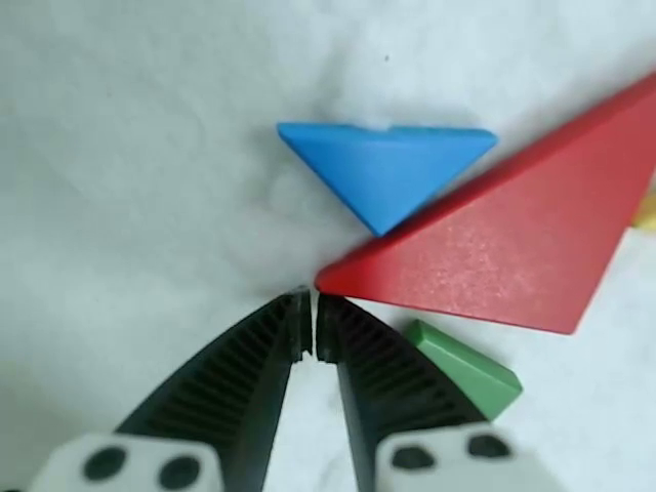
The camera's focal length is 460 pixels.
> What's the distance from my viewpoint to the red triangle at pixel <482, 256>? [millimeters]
112mm
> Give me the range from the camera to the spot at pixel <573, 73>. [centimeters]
10.4cm
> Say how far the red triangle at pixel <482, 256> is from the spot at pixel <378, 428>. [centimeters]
4.9cm
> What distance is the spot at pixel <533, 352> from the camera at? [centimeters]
13.3cm
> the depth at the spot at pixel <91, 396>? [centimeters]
13.5cm
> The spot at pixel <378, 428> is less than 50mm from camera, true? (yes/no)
no
